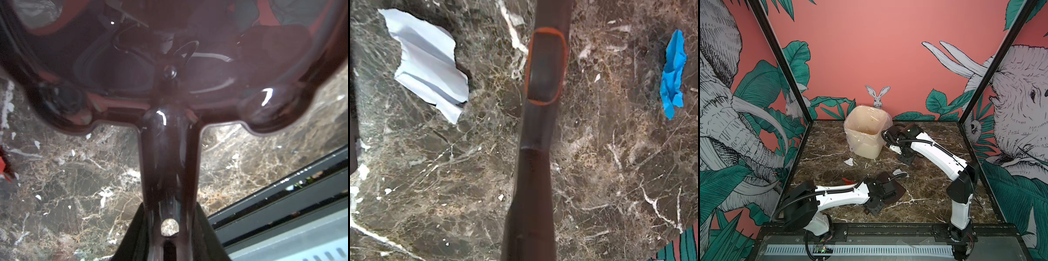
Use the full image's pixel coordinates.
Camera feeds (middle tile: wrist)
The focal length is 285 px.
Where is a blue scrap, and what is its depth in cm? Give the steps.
Location: (673, 75)
Edges: (669, 119), (676, 30)
Apparent size = sqrt((676 - 669)^2 + (119 - 30)^2) = 89 px
Real size ≈ 9.2 cm
Distance = focal length * real size / apparent size = 285 * 9.2 / 89 = 29.5 cm
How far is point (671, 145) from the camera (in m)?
0.377
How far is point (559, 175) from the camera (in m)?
0.333
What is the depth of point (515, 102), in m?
0.269
